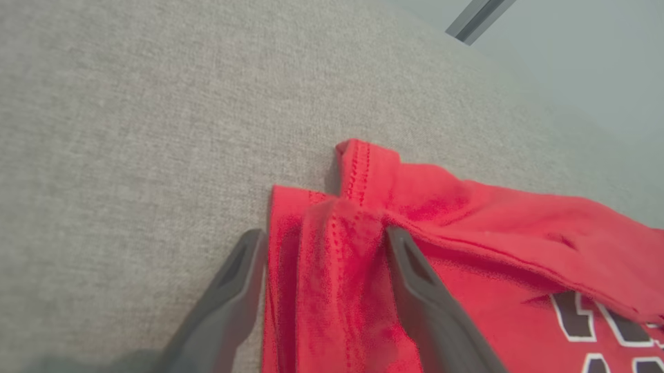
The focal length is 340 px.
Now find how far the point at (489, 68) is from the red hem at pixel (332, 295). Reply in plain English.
The red hem at pixel (332, 295) and the point at (489, 68) sit about 28.4 cm from each other.
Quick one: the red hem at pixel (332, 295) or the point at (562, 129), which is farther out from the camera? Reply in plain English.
Of the point at (562, 129) and the red hem at pixel (332, 295), the more remote from the camera is the point at (562, 129).
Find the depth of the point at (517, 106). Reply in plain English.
Relative to the camera, the point at (517, 106) sits at a depth of 28.4 cm.
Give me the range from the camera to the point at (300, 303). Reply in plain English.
Seen from the camera, the point at (300, 303) lies at a depth of 9.5 cm.
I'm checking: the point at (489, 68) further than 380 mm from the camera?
no
